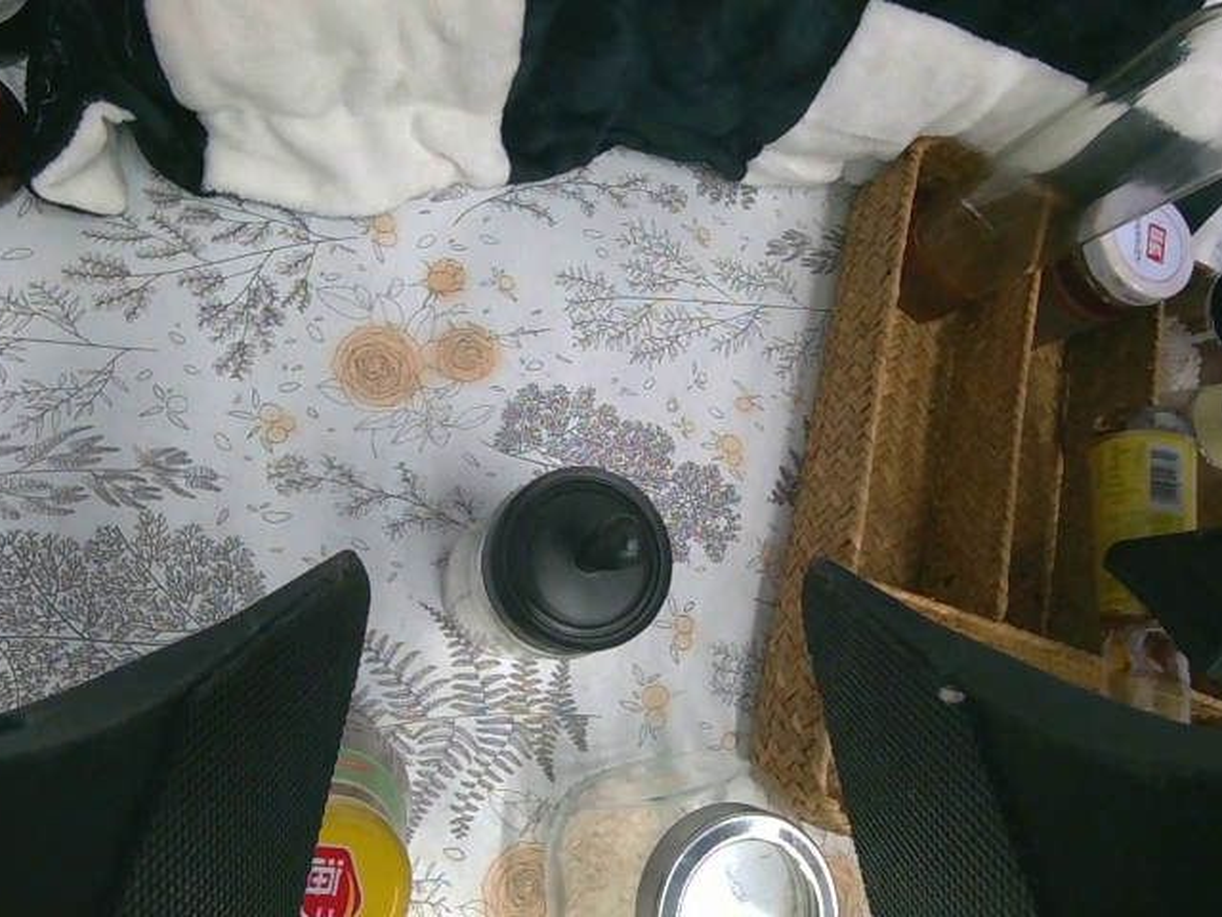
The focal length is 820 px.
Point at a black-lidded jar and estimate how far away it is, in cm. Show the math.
Location: (558, 572)
Endpoints: (557, 470), (557, 658)
Size in pixels = 658 - 470 = 188 px
Real size: about 6.2 cm
Distance = focal length * real size / size in pixels = 820 * 6.2 / 188 = 27.0 cm
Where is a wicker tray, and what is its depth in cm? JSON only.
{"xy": [948, 478], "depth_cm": 44.3}
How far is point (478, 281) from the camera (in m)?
0.398
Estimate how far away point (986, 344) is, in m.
0.448
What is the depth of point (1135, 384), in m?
0.453
